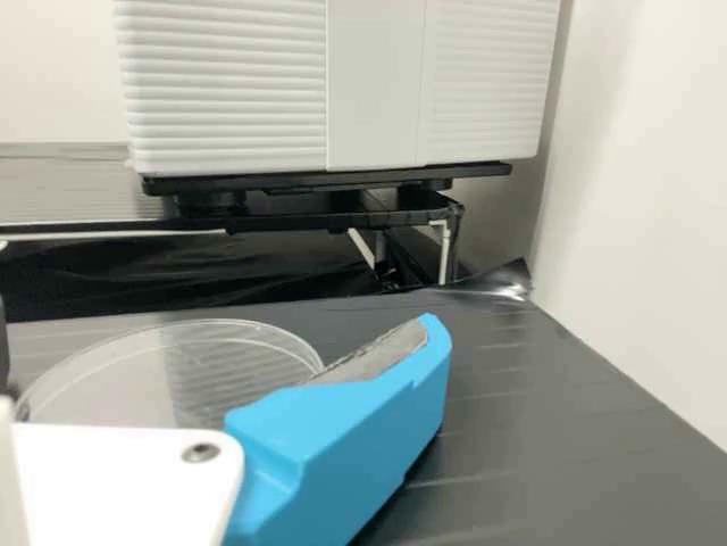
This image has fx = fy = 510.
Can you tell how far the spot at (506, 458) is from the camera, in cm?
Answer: 14.0 cm
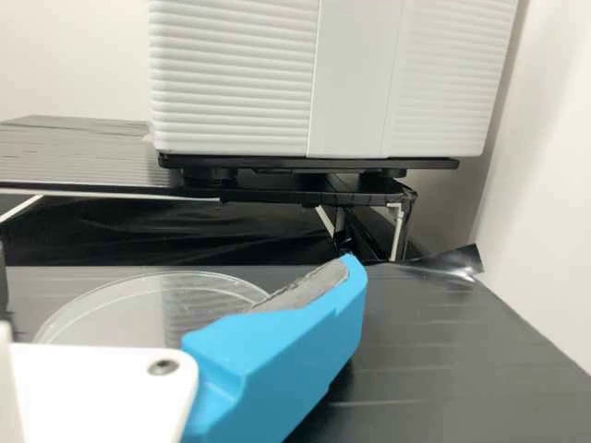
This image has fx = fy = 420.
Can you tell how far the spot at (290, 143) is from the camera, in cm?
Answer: 36.4 cm
